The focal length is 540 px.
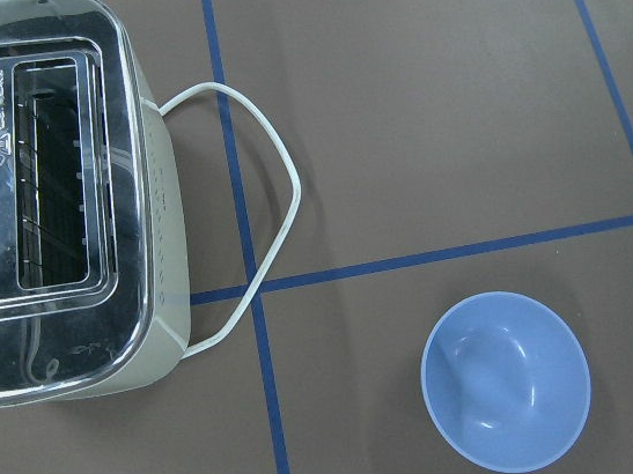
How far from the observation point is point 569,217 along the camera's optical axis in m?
0.520

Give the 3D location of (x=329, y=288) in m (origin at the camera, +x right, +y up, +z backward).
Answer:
(0.011, -0.047, -0.486)

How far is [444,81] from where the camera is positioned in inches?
21.56

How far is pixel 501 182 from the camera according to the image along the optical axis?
524 millimetres

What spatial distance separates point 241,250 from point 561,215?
0.309 m

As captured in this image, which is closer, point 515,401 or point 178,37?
point 515,401

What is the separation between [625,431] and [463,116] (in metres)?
0.324

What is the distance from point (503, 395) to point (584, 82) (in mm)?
334

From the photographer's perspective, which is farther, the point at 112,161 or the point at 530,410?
the point at 530,410

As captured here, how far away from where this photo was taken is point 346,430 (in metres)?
0.457

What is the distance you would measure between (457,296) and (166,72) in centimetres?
35.4

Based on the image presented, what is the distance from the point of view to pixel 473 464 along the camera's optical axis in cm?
45.8

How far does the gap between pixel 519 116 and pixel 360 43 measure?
0.584 feet

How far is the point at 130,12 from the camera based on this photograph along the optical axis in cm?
54.1

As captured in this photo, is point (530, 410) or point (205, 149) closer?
point (530, 410)

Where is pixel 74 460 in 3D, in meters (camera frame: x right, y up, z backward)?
(-0.196, -0.181, -0.436)

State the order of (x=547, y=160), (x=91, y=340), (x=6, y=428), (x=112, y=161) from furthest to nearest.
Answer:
(x=547, y=160), (x=6, y=428), (x=112, y=161), (x=91, y=340)

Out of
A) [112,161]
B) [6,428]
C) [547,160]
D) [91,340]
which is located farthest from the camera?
[547,160]

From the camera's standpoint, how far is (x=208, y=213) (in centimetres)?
49.5

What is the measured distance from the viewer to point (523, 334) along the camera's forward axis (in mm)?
468

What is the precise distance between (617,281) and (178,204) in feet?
1.343

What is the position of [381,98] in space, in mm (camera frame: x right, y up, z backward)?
(65, 139, -537)

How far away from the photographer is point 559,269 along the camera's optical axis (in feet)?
1.662
